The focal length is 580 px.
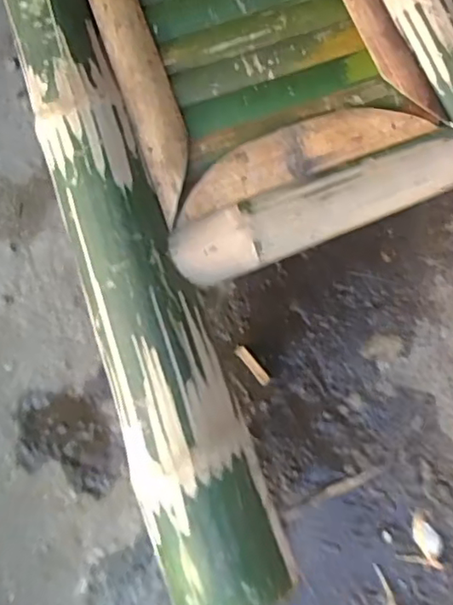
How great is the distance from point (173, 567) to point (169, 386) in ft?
0.478

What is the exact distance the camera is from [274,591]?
56.1cm

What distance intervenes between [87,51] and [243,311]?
34.4 cm

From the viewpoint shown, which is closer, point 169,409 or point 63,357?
point 169,409

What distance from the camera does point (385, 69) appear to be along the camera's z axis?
591 millimetres

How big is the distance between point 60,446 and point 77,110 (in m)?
0.381

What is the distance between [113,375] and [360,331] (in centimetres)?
28.5

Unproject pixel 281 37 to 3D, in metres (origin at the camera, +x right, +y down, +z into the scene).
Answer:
(0.060, -0.297, 0.609)

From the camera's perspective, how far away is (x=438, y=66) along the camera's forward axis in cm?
58.0

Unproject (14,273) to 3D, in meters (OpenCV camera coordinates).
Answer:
(-0.251, -0.044, 0.761)

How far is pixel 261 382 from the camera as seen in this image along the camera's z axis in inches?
27.90

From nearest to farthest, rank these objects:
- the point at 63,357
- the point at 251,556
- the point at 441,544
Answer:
the point at 251,556, the point at 441,544, the point at 63,357

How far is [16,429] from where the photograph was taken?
2.475ft

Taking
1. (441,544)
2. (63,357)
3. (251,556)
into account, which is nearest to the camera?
(251,556)

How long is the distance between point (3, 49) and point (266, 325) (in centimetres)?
50.1

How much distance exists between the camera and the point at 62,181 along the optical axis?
1.989ft

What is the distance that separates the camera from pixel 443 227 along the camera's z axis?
68.5cm

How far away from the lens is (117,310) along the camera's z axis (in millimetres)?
578

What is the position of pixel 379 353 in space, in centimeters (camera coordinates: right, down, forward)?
(18.2, 5.5, 69.8)

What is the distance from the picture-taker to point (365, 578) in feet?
2.286

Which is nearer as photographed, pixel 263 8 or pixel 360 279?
pixel 263 8

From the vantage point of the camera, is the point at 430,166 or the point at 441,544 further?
the point at 441,544

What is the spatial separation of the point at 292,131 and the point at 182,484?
34.3cm
